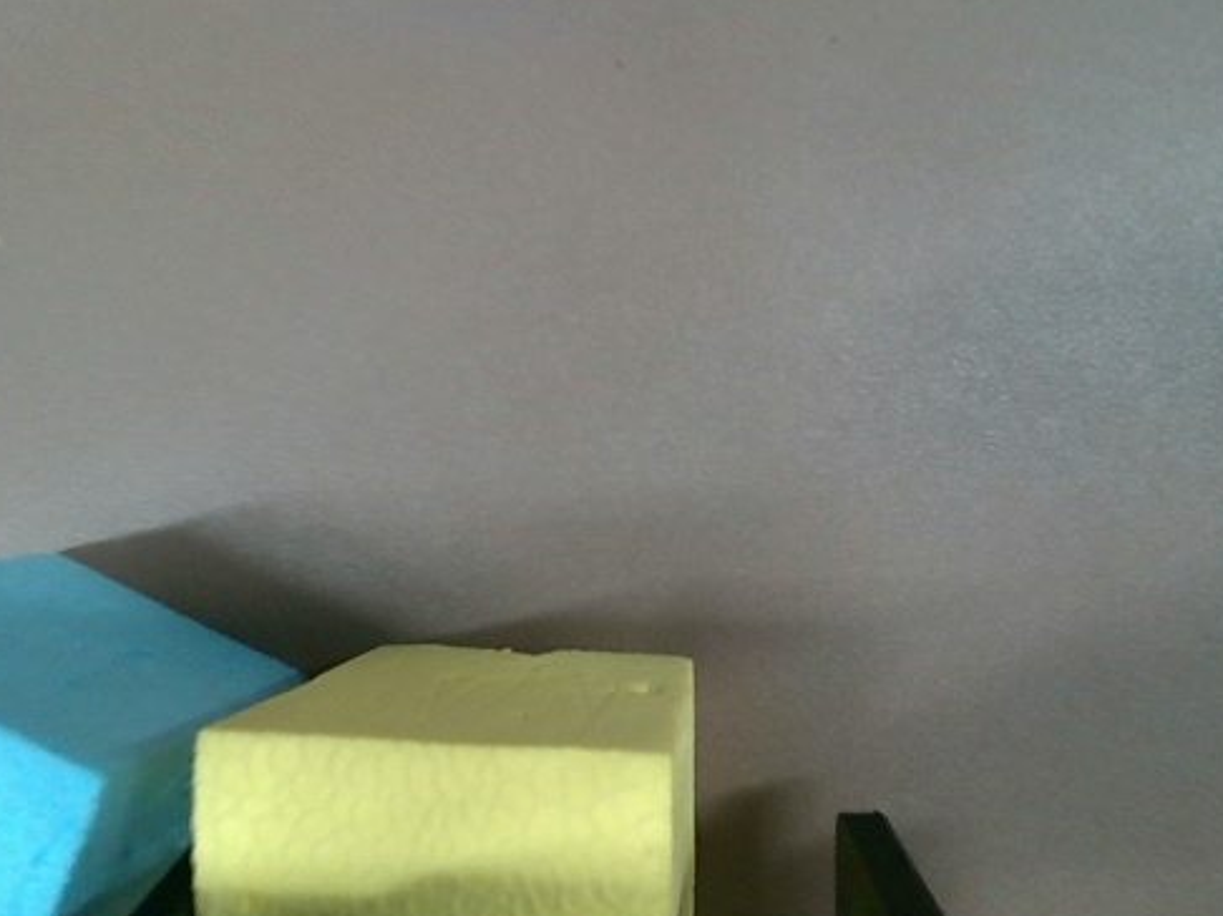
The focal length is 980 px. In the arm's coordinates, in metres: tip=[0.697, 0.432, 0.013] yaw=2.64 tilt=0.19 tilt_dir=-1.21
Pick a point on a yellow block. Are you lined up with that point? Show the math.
Yellow block: at (446, 834)
Spot straight below the gripper: (552, 829)
Gap right in the picture ≈ -0.003 m
Gap up in the picture ≈ 0.016 m
Picture right, in the arm's axes = (cos(yaw), sin(yaw)) = (cos(2.64), sin(2.64)) = (-0.877, 0.481)
Picture up, in the arm's axes = (-sin(yaw), cos(yaw)) = (-0.481, -0.877)
Move = gap right * picture right + gap up * picture up = -0.003 * (-0.877, 0.481) + 0.016 * (-0.481, -0.877) = (-0.005, -0.015) m
Target = tip + move = (0.697, 0.432) + (-0.005, -0.015) = (0.692, 0.417) m
Length of the move = sqrt((-0.005)^2 + (-0.015)^2) = 0.016 m
Lined up (within 0.02 m)? 0.016 < 0.02, so yes
